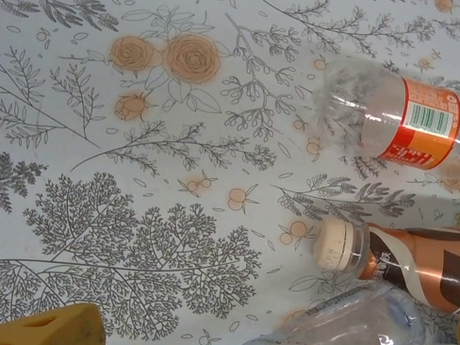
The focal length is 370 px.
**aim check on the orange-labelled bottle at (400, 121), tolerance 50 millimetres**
No

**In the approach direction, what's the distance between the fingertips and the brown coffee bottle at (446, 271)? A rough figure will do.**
About 109 millimetres

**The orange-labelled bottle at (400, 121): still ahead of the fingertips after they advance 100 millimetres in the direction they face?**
Yes

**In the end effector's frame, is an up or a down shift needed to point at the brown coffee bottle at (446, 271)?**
Down

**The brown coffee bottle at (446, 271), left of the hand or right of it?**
Right

